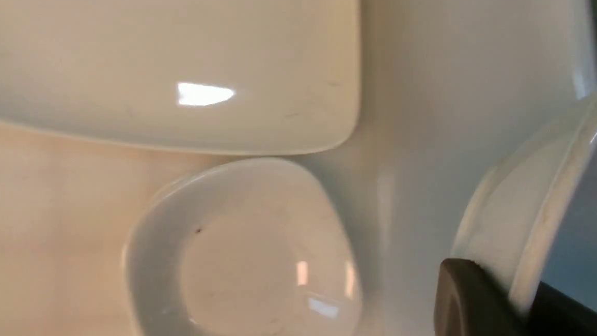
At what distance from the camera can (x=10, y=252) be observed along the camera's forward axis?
23.4cm

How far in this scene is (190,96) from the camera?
266 millimetres

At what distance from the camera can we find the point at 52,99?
23.7cm

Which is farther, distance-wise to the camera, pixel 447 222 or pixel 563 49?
pixel 447 222

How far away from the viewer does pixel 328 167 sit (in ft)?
1.01

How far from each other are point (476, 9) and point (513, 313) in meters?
0.19

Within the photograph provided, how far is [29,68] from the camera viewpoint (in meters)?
0.23

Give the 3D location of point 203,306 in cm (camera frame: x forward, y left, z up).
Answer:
(24.2, 4.9, -7.2)

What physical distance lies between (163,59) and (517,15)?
0.603 ft

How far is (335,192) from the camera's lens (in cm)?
30.8

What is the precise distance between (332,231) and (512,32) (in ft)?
0.45

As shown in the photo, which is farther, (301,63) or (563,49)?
(301,63)

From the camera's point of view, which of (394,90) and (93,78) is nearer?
(93,78)

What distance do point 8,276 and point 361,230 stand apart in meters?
0.20

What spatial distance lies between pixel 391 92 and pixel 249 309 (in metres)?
0.16

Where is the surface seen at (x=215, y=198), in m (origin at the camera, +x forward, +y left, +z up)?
(0.239, 0.042, -0.015)

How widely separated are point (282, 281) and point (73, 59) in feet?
0.53

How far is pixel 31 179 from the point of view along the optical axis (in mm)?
240

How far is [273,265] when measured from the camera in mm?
263

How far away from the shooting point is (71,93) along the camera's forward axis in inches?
9.50

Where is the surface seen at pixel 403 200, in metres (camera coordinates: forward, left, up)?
(0.300, -0.068, -0.021)
